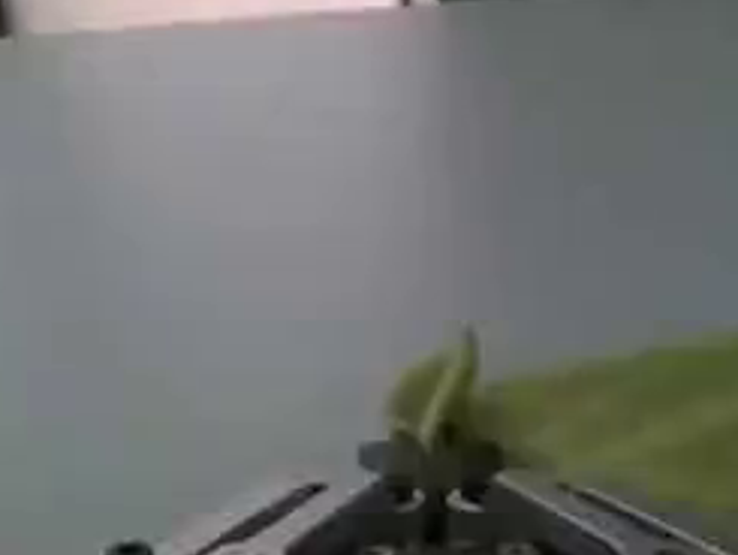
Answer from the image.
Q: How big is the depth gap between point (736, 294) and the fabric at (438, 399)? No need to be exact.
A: Around 6 cm
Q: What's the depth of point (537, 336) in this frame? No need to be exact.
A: Around 26 cm
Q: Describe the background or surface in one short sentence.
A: It is a plain, smooth, pale grey surface.
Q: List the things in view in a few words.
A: gripper, yellow-green cloth, plain grey surface
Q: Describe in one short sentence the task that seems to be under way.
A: The gripper is holding a piece of yellow-green cloth, apparently to move or fold it.
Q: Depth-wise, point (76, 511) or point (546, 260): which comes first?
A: Point (76, 511)
